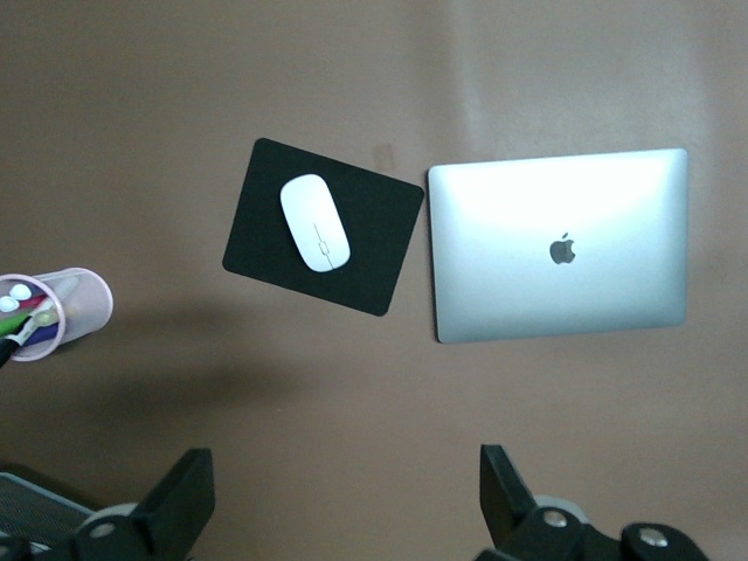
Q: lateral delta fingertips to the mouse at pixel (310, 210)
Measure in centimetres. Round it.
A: Estimate: 7 centimetres to the left.
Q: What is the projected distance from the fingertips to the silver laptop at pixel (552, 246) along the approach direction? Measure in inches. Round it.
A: About 15 inches along the axis.
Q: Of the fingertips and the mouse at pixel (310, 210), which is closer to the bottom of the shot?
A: The fingertips are closer to the bottom edge than the mouse at pixel (310, 210).
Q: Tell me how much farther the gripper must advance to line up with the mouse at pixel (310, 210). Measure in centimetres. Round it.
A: 36 centimetres ahead.
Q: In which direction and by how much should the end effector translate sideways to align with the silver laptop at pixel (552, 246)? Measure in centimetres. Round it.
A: My estimate is 22 centimetres to the right.
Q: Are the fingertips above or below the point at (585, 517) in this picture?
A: In the picture, the fingertips are above the point at (585, 517).
